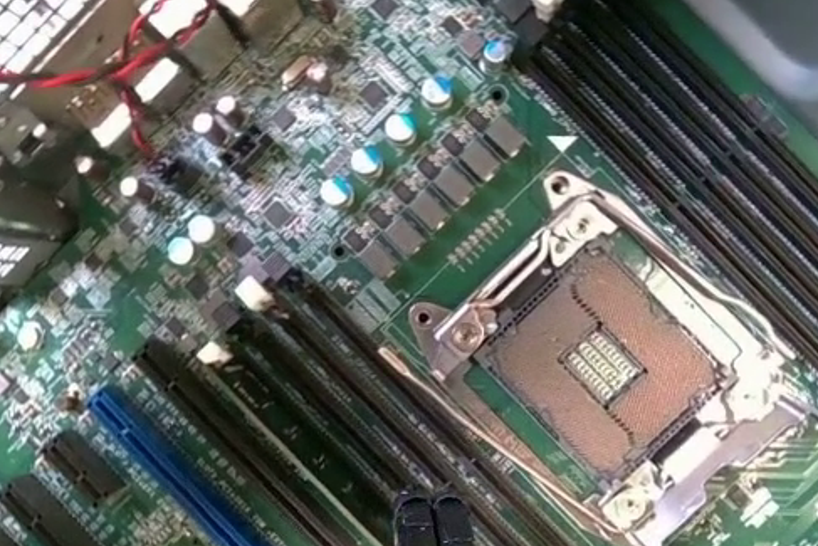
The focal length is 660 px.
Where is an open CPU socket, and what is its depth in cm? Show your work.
Pixel: (610, 348)
Endpoints: (499, 269), (735, 466)
Apparent size = √((735 − 499)² + (466 − 269)²) = 307 px
Physical size ≈ 8.6 cm
Depth = focal length × physical size ÷ apparent size = 660 × 8.6 ÷ 307 = 18.5 cm
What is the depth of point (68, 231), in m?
0.20
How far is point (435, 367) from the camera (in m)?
0.20
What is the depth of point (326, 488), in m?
0.18
